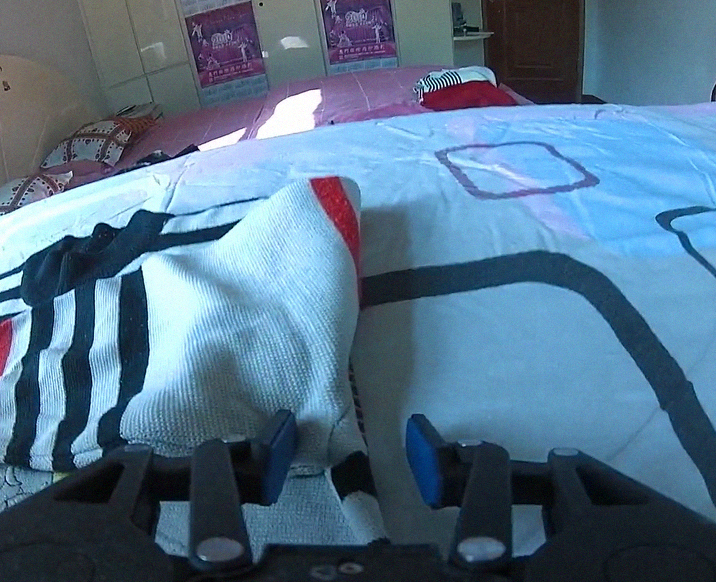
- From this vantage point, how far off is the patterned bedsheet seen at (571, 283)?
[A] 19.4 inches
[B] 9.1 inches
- B
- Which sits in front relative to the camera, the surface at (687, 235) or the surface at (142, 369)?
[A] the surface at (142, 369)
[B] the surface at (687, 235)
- A
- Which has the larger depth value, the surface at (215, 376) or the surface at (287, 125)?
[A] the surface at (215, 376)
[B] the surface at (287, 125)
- B
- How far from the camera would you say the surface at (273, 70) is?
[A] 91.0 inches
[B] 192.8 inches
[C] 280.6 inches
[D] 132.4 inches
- A
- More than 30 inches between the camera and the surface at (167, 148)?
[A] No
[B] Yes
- B
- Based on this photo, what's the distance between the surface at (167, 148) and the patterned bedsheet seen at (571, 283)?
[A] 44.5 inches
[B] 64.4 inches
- B
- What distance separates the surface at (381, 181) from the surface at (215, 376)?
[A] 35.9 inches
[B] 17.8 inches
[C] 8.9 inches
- C
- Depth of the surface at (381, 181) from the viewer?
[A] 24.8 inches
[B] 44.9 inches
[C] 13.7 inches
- C
